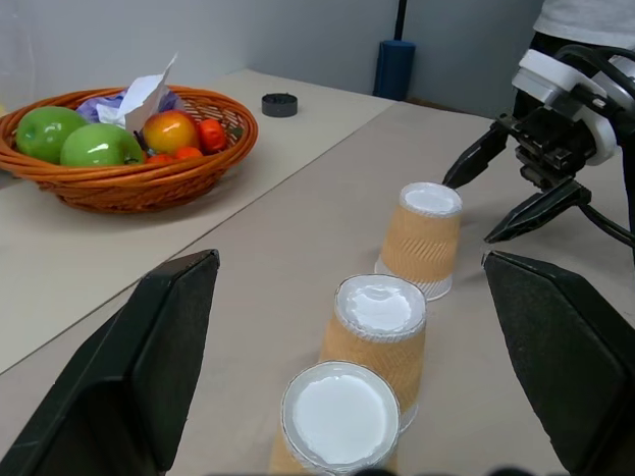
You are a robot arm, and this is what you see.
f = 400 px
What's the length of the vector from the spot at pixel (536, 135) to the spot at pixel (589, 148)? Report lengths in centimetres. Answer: approx 3.8 centimetres
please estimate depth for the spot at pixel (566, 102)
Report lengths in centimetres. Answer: Around 28.4 centimetres.
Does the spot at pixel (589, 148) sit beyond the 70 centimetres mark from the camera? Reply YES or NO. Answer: NO
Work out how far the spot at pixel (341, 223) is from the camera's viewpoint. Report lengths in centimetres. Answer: Approximately 43.1 centimetres.
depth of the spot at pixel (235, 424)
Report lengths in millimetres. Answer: I'd estimate 248 millimetres.
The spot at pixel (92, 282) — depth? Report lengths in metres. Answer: That's 0.344 metres.
